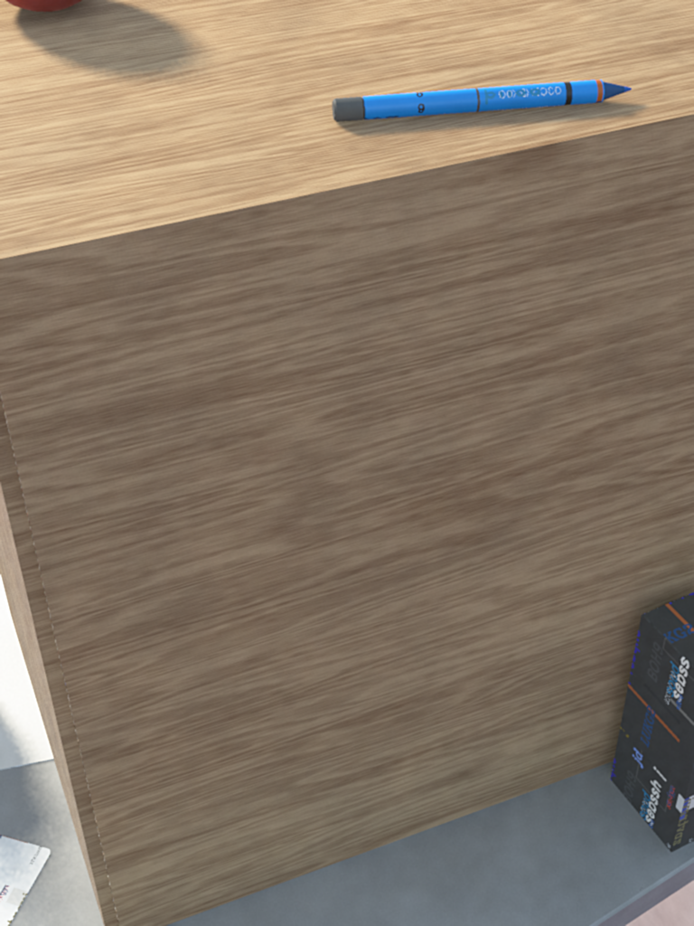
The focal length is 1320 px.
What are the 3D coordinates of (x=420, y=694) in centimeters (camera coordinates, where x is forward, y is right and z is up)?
(77.7, 4.3, -13.6)

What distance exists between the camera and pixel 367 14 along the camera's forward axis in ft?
2.267

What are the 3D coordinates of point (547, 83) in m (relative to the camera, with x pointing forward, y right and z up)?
(0.599, 0.091, 0.172)

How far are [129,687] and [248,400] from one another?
0.585 ft

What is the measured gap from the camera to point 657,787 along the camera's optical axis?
84.3 centimetres

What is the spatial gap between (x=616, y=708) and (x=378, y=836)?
0.178 metres

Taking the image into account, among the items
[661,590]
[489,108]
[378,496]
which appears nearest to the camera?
[489,108]

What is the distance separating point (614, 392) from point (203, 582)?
23.3cm

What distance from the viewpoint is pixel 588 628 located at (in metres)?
0.804

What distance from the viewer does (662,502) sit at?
0.758 m

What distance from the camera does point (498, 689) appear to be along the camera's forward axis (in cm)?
80.5

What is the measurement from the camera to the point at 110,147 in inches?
22.71

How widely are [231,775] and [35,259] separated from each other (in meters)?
0.357

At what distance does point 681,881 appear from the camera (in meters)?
0.858

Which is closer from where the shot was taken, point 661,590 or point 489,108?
point 489,108

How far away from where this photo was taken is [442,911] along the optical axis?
2.704 ft

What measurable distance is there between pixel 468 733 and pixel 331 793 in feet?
0.306

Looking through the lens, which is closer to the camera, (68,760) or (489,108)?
(489,108)

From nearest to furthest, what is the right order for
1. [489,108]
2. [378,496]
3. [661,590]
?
[489,108], [378,496], [661,590]

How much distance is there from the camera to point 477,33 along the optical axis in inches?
26.37

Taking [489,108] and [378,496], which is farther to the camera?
[378,496]

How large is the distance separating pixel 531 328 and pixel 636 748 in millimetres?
343

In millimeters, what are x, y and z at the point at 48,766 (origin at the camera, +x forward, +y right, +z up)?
(913, -207, -210)
